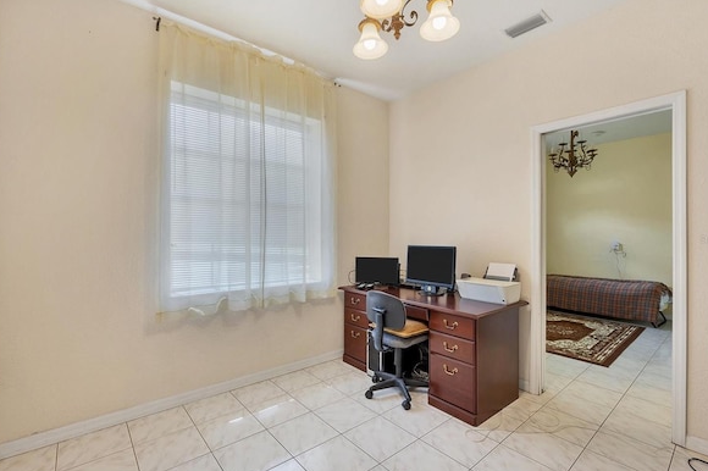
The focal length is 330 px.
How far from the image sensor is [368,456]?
6.18ft

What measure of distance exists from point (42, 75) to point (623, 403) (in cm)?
460

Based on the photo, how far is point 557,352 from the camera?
3588mm

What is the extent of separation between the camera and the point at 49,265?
2.00m

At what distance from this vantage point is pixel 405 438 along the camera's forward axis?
206 cm

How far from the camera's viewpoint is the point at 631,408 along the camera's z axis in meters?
2.42

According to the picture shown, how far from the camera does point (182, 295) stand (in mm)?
2412

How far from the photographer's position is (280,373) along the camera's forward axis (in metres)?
2.98

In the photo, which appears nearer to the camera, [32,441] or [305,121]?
[32,441]

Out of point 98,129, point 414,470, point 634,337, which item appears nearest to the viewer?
point 414,470

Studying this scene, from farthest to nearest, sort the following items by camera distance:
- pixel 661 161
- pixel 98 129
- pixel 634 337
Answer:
1. pixel 661 161
2. pixel 634 337
3. pixel 98 129

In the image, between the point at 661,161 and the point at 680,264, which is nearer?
the point at 680,264

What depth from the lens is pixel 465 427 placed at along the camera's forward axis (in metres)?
2.18

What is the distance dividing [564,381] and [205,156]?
356cm

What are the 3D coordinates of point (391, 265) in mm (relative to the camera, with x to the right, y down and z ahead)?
(377, 303, 3303)

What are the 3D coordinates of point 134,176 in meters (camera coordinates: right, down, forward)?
(-1.54, -0.42, 2.29)

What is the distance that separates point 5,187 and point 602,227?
7.26m

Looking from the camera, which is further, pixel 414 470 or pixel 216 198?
pixel 216 198

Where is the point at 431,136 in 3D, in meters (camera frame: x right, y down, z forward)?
(0.82, -1.05, 3.45)

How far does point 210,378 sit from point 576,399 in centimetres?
291

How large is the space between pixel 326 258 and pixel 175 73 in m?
1.92

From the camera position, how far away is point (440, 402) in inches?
95.1

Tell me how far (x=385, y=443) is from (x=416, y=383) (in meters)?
0.71
